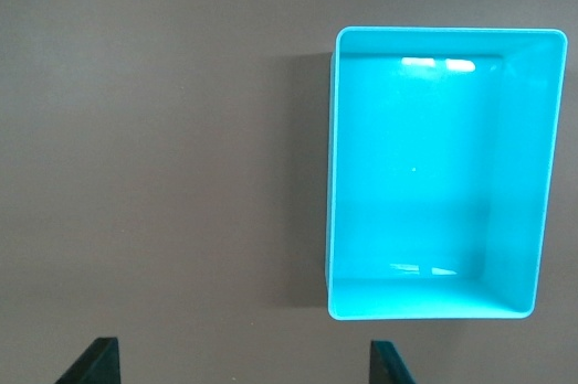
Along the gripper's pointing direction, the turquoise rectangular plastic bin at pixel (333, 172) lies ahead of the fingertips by 0.304 meters.
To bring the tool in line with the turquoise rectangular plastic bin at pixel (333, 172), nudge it right.
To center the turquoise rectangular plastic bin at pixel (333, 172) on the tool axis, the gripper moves 0.074 meters to the right and 0.049 meters up.
